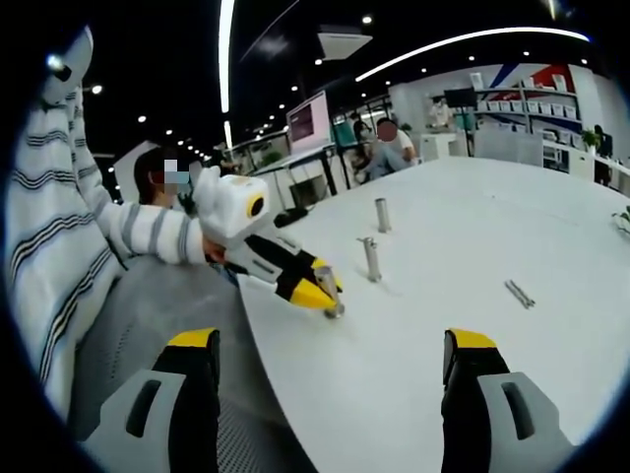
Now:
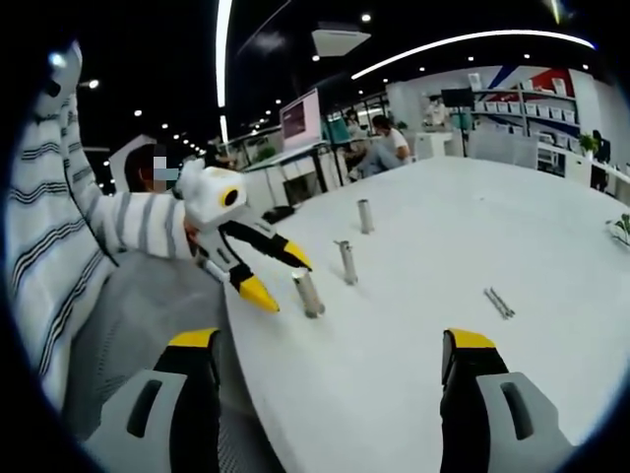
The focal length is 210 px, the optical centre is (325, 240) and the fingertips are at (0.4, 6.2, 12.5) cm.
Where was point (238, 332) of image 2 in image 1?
[259, 336]
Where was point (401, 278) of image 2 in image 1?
[423, 274]
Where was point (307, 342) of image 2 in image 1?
[328, 342]
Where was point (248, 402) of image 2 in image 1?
[275, 409]
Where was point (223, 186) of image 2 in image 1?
[249, 195]
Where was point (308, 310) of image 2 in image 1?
[327, 311]
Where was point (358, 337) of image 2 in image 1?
[384, 334]
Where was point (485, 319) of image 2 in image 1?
[506, 310]
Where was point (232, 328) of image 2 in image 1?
[253, 332]
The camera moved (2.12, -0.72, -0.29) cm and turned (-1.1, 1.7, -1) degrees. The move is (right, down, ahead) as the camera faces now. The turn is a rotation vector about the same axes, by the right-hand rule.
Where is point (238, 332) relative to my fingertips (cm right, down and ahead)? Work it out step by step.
Match in image 1: (259, 336)
Lens distortion: too large to triangulate
Depth by eye ≈ 24.3 cm
Right of the camera ≈ -11.5 cm
Down from the camera ≈ 12.2 cm
Offset = (right, down, depth) - fingertips = (-11.5, 12.2, 24.3) - (0.4, 6.2, 12.5) = (-11.9, 6.0, 11.8) cm
Between the fingers? no
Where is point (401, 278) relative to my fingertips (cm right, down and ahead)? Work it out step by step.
Match in image 1: (423, 274)
Lens distortion: too large to triangulate
Depth by eye ≈ 26.7 cm
Right of the camera ≈ 10.2 cm
Down from the camera ≈ 5.1 cm
Offset = (right, down, depth) - fingertips = (10.2, 5.1, 26.7) - (0.4, 6.2, 12.5) = (9.8, -1.1, 14.2) cm
Between the fingers? no
